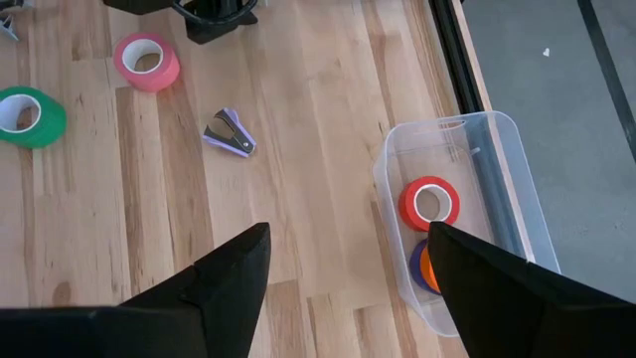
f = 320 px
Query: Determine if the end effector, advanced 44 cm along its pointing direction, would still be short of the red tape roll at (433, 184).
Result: nope
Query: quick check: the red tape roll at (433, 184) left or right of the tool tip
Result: right
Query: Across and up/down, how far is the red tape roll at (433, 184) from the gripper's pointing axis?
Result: 11.1 cm right, then 7.4 cm down
